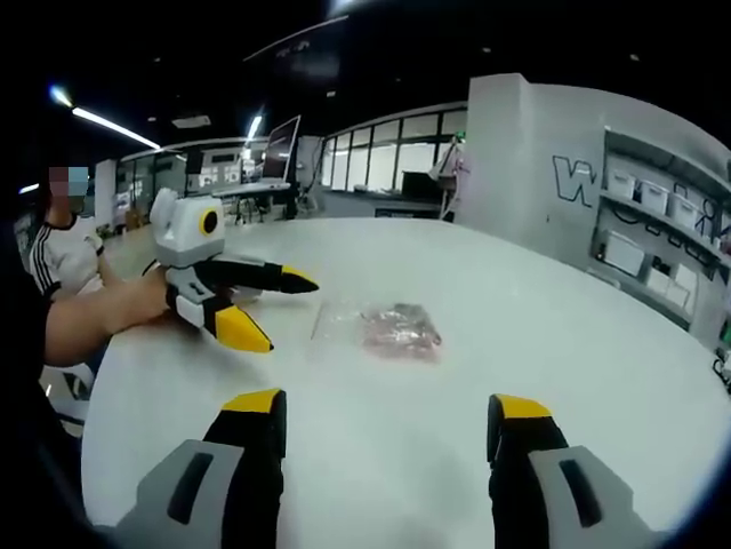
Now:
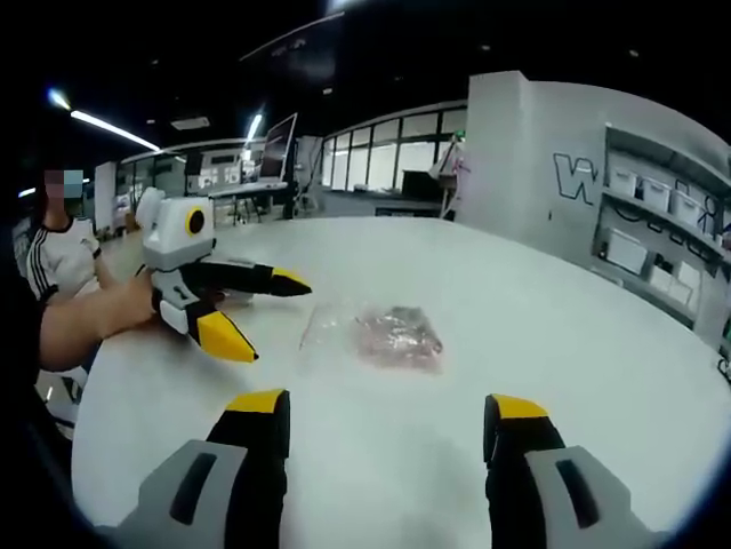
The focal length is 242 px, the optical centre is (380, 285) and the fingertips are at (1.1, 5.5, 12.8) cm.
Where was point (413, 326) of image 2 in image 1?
[413, 321]
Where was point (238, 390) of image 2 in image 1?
[250, 382]
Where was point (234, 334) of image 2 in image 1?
[251, 327]
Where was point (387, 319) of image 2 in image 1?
[390, 315]
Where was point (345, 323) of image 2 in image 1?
[351, 318]
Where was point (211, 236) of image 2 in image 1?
[223, 235]
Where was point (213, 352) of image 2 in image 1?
[229, 344]
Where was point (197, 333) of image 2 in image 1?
[213, 326]
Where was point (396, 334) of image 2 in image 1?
[399, 328]
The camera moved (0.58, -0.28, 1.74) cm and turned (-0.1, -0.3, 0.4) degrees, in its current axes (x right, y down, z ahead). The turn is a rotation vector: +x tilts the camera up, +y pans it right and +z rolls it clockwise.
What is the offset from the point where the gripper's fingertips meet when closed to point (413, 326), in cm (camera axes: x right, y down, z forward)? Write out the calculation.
Match in image 1: (413, 321)
Lens distortion: small
Corrected for the turn = (413, 321) rotated by (0.1, 0.3, -0.4) degrees = (415, 320)
Parallax in y = 320 - 326 = -6 px, too small to triangulate
Depth by eye ≈ 22.5 cm
Right of the camera = (x - centre x) · depth / focal length = (413 - 380) · 22.5 / 242 = 3.1 cm
Down from the camera = (y - centre y) · depth / focal length = (326 - 285) · 22.5 / 242 = 3.8 cm
From the fingertips = (right, down, depth) - fingertips = (3.1, 3.8, 22.5) - (1.1, 5.5, 12.8) = (2.0, -1.7, 9.7) cm
Between the fingers? no
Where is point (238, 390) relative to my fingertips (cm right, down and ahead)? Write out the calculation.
Match in image 1: (250, 382)
Lens distortion: too large to triangulate
Depth by eye ≈ 14.8 cm
Right of the camera ≈ -10.8 cm
Down from the camera ≈ 8.0 cm
From the fingertips = (right, down, depth) - fingertips = (-10.8, 8.0, 14.8) - (1.1, 5.5, 12.8) = (-11.9, 2.5, 2.0) cm
Between the fingers? no
